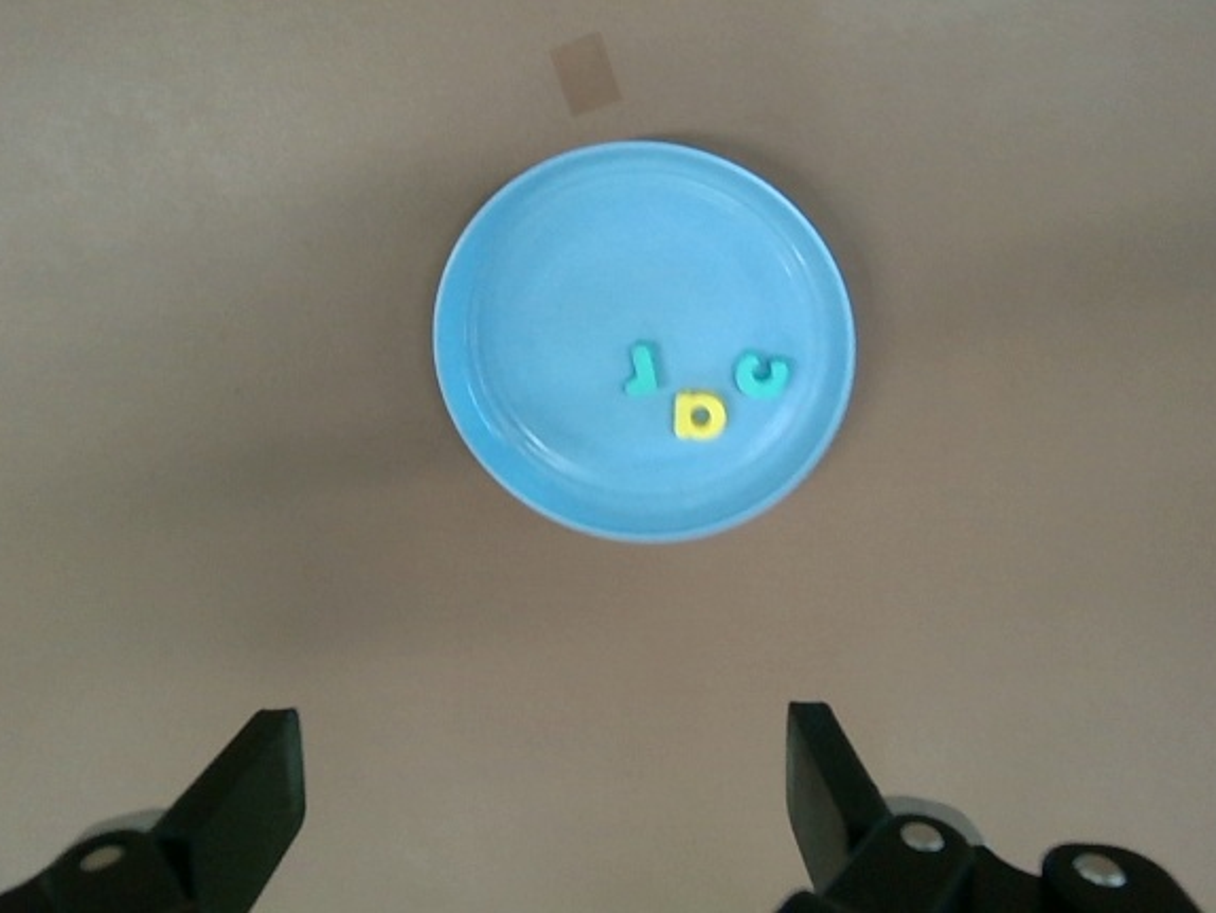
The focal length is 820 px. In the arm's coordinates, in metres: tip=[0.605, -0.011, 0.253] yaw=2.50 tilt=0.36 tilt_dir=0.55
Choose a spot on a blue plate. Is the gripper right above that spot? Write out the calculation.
Blue plate: at (645, 320)
Going straight down, the gripper lands at: (653, 322)
Offset right in the picture ≈ -0.004 m
Offset up in the picture ≈ 0.001 m
Picture right, in the arm's axes = (cos(yaw), sin(yaw)) = (cos(2.50), sin(2.50)) = (-0.801, 0.598)
Picture up, in the arm's axes = (-sin(yaw), cos(yaw)) = (-0.598, -0.801)
Move = offset right × picture right + offset up × picture up = -0.004 × (-0.801, 0.598) + 0.001 × (-0.598, -0.801) = (0.003, -0.003) m
Goal = tip + move = (0.605, -0.011) + (0.003, -0.003) = (0.608, -0.014) m
Length of the move = √(0.003² + (-0.003)²) = 0.004 m
Lined up (within 0.02 m)? 0.004 < 0.02, so yes
